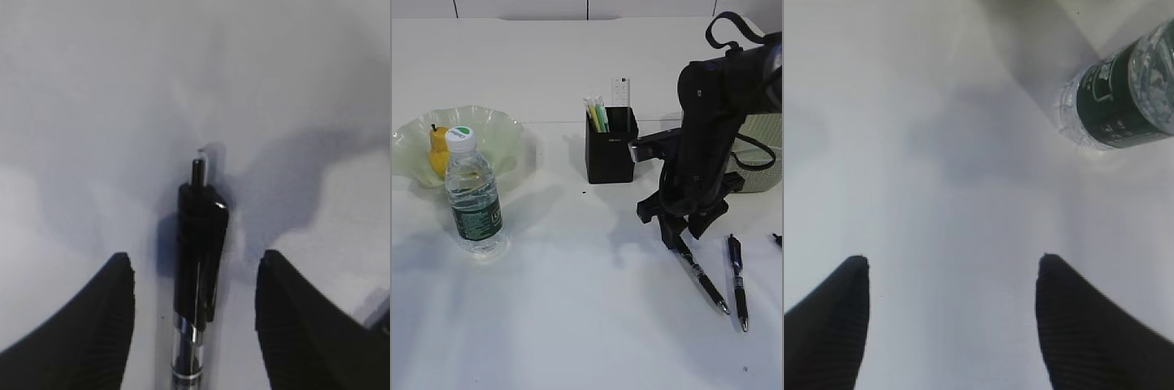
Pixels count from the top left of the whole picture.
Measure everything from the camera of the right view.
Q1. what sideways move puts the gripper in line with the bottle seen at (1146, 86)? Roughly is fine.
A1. 4 in to the right

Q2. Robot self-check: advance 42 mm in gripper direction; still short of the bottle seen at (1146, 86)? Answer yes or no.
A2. yes

